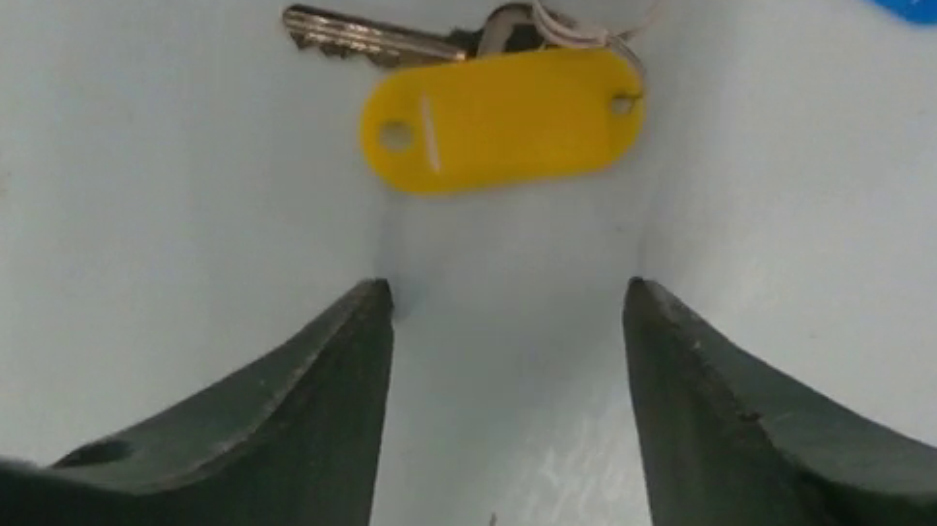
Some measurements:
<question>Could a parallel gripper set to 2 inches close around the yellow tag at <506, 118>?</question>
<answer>Yes.</answer>
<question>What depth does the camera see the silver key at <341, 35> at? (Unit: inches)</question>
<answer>5.6 inches.</answer>
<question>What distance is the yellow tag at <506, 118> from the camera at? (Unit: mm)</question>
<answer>144 millimeters or so.</answer>
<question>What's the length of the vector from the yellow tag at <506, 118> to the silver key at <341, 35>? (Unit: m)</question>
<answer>The distance is about 0.032 meters.</answer>
